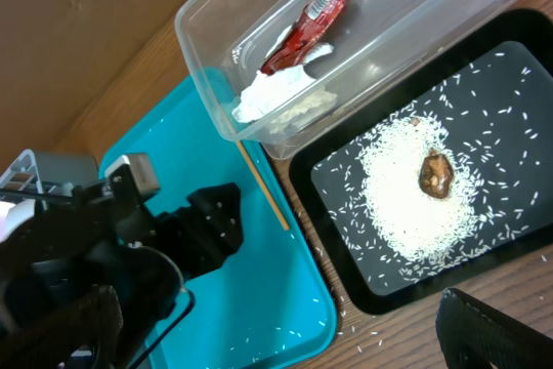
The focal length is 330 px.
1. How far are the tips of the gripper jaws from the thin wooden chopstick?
Close to 12.3 in.
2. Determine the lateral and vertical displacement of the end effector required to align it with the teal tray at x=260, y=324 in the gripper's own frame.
0.9 in to the left and 10.3 in down.
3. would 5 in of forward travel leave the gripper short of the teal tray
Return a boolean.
true
